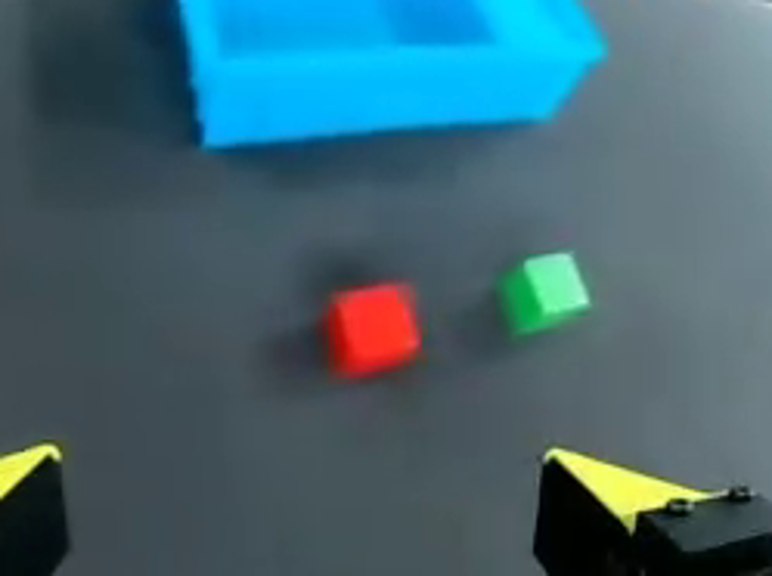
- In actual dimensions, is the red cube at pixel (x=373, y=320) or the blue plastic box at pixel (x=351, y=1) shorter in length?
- the red cube
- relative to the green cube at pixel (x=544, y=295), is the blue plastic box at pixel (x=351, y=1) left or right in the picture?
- left
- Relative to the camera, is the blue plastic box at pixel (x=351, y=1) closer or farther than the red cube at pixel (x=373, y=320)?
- farther
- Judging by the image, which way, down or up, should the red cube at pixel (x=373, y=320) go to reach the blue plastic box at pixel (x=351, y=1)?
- up
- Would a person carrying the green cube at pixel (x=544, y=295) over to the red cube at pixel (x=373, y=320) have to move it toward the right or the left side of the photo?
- left
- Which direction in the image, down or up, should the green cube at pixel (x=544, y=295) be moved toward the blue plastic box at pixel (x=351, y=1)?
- up
